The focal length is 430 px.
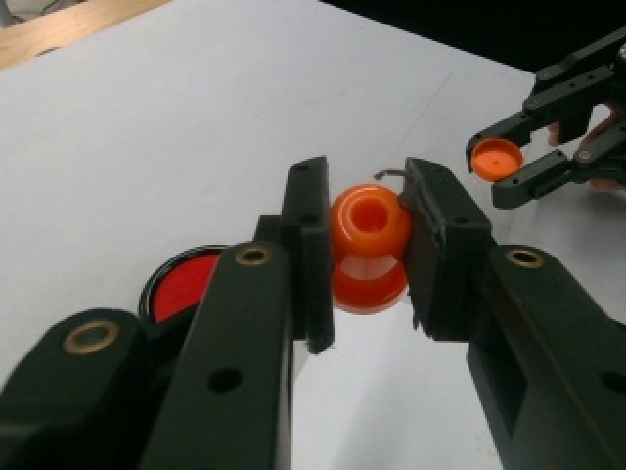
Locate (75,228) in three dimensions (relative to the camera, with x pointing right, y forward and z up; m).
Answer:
(-0.133, 0.246, 0.004)

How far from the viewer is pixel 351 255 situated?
0.098 m

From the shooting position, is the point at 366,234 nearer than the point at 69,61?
Yes

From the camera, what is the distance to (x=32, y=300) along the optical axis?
0.702 ft

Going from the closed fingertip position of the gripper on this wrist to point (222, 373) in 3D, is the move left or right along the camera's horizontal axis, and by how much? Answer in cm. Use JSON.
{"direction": "left", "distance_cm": 2.2}

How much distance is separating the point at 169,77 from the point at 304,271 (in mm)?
333

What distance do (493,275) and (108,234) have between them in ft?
0.749

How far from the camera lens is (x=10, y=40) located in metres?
0.408

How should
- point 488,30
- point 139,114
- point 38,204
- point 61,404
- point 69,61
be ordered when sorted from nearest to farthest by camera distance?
point 61,404 < point 38,204 < point 139,114 < point 69,61 < point 488,30

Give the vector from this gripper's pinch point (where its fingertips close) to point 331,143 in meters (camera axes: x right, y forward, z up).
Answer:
(0.004, 0.214, 0.064)

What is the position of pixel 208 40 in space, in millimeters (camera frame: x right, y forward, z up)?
(-99, 408, 185)

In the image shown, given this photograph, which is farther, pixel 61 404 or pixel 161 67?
pixel 161 67

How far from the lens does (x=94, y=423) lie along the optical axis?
0.049 m

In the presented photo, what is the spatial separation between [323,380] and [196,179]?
0.511ft

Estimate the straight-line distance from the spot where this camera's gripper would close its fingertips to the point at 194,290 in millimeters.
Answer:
129

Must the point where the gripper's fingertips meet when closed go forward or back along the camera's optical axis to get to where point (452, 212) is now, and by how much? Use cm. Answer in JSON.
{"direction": "back", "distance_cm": 2.7}

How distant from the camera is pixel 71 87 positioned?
1.100ft

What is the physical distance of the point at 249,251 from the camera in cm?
7.6

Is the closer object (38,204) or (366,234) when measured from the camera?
(366,234)

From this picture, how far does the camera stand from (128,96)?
33.5 cm

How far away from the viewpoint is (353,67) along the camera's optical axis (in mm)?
402

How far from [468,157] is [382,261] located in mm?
164

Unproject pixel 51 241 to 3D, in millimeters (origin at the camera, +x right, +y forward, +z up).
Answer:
(-142, 238, -4)

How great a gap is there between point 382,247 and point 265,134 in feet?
0.795

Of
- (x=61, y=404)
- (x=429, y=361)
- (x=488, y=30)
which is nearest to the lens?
(x=61, y=404)

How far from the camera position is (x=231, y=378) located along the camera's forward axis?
53 mm

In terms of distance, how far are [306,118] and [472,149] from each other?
0.491ft
